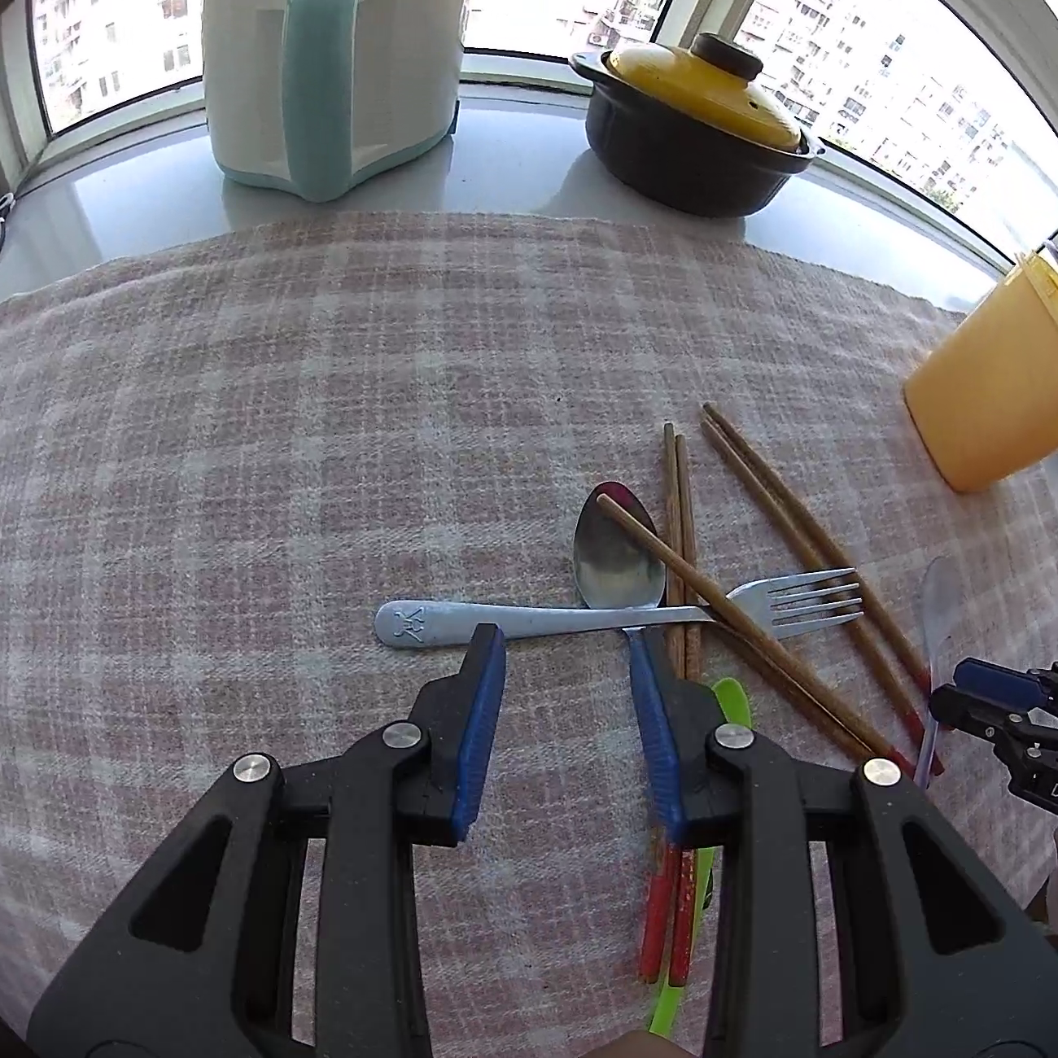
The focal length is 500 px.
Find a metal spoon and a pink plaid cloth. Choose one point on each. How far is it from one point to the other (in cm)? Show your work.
Metal spoon: pixel (617, 562), depth ≈ 17.8 cm
Pink plaid cloth: pixel (237, 456), depth ≈ 16.1 cm
Offset across the image ≈ 14.8 cm
Depth offset = 17.8 - 16.1 = 1.7 cm
Total distance = sqrt(offset across the image^2 + depth offset^2) = sqrt(14.8^2 + 1.7^2) = 14.9 cm
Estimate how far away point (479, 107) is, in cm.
30.4
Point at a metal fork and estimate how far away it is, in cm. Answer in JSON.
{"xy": [562, 621], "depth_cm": 16.9}
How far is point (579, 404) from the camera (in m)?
0.205
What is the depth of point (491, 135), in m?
0.286
